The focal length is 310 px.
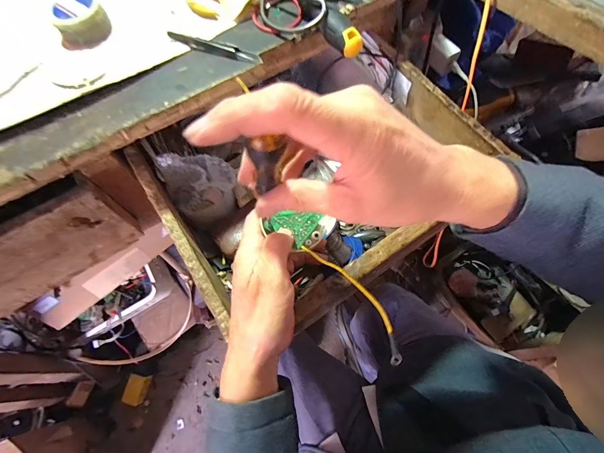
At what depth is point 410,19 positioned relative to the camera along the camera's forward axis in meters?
0.49

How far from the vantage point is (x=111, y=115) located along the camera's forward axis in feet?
0.98

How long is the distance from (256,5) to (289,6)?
0.04 metres

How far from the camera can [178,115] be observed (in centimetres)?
31.6

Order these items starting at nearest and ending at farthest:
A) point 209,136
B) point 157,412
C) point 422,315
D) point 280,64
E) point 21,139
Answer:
1. point 209,136
2. point 21,139
3. point 280,64
4. point 422,315
5. point 157,412

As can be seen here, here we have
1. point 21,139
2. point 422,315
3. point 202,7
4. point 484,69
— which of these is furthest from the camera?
point 484,69

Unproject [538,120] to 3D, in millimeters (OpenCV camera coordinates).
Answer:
(516, -230, 674)

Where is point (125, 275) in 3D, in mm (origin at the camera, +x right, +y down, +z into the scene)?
(-390, 109, 683)

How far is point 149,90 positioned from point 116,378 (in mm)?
925

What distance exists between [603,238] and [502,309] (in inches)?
24.73

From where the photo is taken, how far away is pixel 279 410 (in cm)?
25.1

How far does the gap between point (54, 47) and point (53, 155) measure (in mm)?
153

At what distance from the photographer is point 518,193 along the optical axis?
7.88 inches

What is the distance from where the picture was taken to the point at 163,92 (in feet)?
1.02

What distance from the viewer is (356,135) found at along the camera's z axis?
0.16 m

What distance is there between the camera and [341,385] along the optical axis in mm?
468

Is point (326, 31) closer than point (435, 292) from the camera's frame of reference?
Yes

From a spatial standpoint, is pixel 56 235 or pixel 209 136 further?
pixel 56 235

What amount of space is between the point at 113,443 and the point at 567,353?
1169 millimetres

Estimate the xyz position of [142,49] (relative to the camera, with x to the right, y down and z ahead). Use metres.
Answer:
(-0.175, -0.193, 0.339)

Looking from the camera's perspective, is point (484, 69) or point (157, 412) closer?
point (484, 69)

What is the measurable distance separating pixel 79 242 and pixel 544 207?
19.20 inches

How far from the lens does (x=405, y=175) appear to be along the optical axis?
0.18 meters
